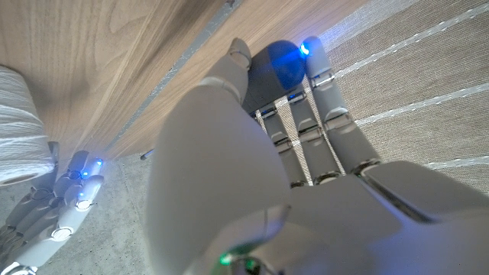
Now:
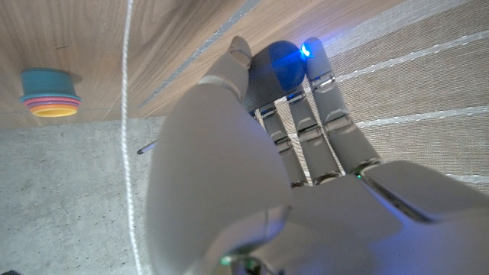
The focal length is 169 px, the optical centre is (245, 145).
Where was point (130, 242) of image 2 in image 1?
out of view
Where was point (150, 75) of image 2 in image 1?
[109, 119]
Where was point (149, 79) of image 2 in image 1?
[109, 123]
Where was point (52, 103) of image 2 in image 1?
out of view
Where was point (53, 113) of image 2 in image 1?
out of view
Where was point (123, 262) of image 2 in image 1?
out of view
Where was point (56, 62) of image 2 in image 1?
out of view
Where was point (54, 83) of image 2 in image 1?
out of view
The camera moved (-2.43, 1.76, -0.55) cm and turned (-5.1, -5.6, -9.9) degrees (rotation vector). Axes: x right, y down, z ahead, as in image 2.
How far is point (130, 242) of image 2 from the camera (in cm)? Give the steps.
Same point in image 1: out of view, so can't triangulate
Depth ≈ 78.3 cm
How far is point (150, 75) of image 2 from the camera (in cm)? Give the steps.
Same point in image 1: (109, 119)
Lens distortion: small, but non-square pixels can throw off triangulation
Depth ≈ 40.4 cm
